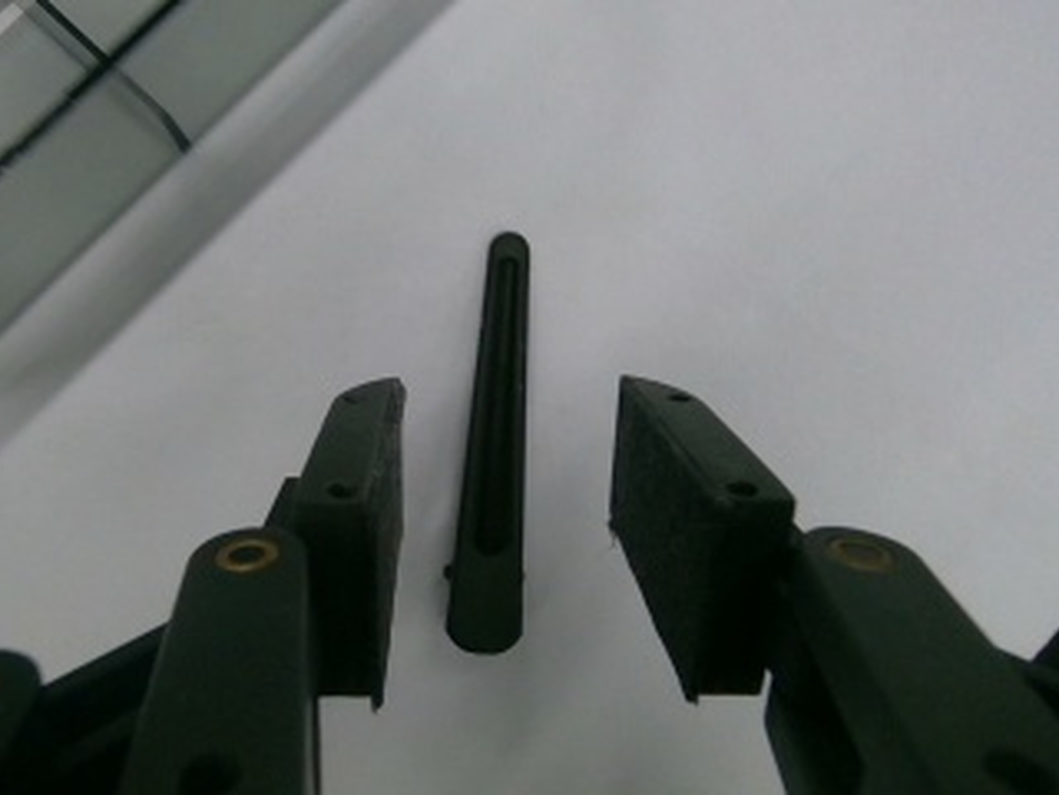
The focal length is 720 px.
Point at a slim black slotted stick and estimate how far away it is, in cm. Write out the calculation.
Location: (491, 448)
Edge pixels: (484, 651), (493, 240)
Apparent size = sqrt((493 - 484)**2 + (651 - 240)**2) = 411 px
Physical size ~ 7.9 cm
Distance from the camera = focal length * physical size / apparent size = 720 * 7.9 / 411 = 13.8 cm
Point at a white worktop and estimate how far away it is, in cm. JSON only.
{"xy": [809, 250], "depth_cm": 14.7}
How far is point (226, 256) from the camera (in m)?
0.140
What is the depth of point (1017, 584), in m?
0.144
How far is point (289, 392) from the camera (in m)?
0.139
